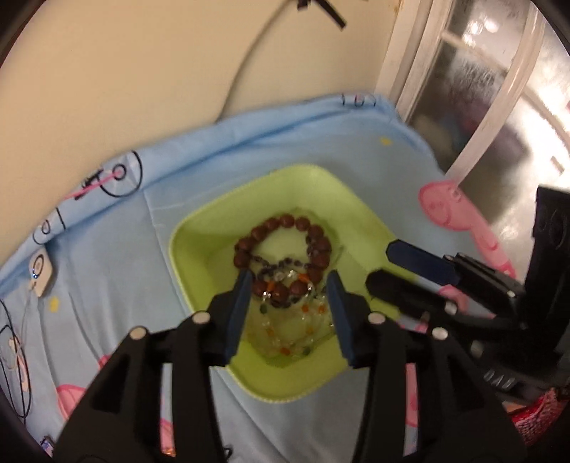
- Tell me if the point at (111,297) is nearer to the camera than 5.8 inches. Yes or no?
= No.
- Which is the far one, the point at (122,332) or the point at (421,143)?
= point at (421,143)
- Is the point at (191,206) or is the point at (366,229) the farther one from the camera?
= point at (191,206)
